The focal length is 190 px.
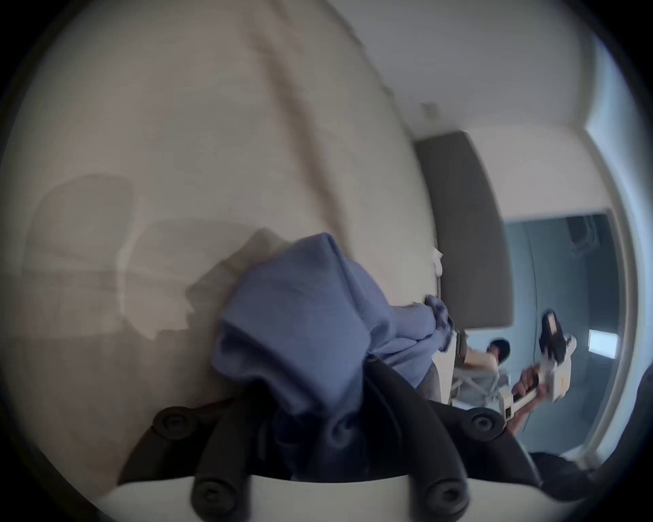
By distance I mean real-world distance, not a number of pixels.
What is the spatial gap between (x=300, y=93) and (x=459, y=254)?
123.8 cm

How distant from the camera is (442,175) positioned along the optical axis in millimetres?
1160

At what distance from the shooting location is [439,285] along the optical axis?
3.319 feet

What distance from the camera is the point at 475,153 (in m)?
1.01

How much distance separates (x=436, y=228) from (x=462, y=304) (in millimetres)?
519

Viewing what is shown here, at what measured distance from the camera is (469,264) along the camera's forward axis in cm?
97.3

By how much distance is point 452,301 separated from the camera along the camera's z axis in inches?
39.28

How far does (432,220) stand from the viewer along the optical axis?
1.06 metres

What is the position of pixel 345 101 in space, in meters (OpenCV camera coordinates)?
(0.027, -0.230, 0.213)

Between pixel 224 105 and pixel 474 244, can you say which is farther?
pixel 474 244

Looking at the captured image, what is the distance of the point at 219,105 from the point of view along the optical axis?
7.1cm

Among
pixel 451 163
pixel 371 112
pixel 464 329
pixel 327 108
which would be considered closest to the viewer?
pixel 327 108

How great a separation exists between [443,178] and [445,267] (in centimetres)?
65.6

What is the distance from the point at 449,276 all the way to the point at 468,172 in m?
0.76

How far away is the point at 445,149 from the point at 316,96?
1.55 metres

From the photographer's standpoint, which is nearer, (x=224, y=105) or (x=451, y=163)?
(x=224, y=105)

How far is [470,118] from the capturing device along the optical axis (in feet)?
3.13

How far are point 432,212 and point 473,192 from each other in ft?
1.22

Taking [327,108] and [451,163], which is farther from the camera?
[451,163]

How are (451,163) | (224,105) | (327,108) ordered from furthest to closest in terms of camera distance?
(451,163) → (327,108) → (224,105)

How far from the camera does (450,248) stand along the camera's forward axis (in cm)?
106.6

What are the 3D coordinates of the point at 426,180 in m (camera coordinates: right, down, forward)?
(0.739, -0.606, 1.234)

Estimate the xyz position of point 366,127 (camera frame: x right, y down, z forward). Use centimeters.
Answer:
(6.4, -21.9, 26.3)
